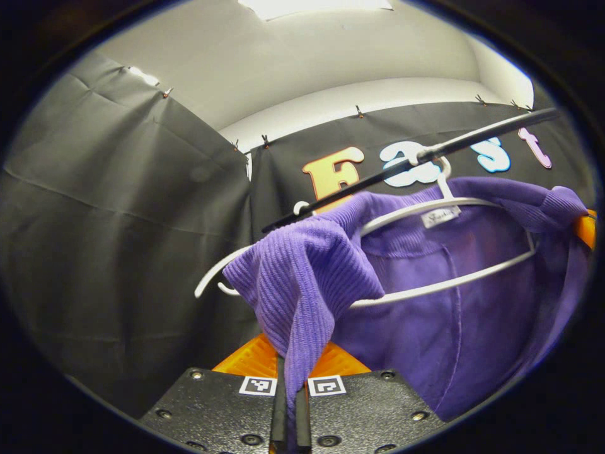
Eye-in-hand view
1. Which one's further back, the spot at (411, 209) or the spot at (164, 215)?
spot at (164, 215)
2. Quick one: depth of the spot at (292, 293), in mm? Just the number.
101
3. depth of the spot at (213, 345)
Answer in mm. Just the number.
498
